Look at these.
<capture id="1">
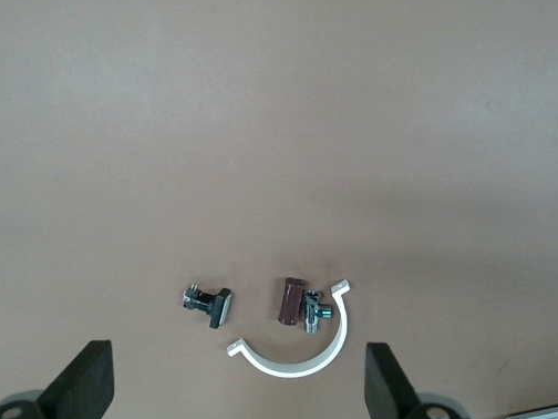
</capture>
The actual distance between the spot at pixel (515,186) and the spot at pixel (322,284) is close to 29.6 cm.
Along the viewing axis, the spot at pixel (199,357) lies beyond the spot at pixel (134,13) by 8.9 cm.
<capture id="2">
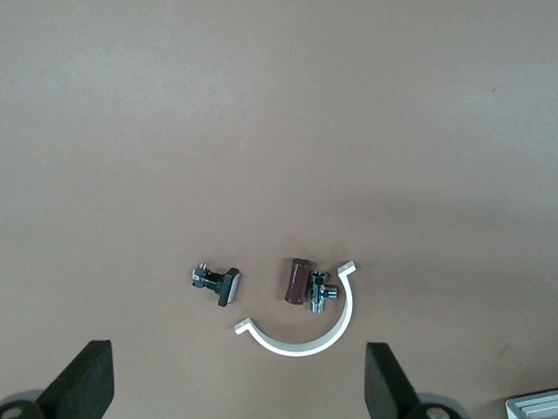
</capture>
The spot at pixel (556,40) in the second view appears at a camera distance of 57.2 cm.
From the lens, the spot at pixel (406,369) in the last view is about 65.9 cm away.
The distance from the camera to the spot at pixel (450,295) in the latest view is 63.8 cm.
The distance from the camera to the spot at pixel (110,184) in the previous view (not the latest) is 58.6 cm.
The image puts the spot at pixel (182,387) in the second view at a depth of 66.4 cm.
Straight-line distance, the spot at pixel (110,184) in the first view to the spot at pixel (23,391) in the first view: 35.5 cm.
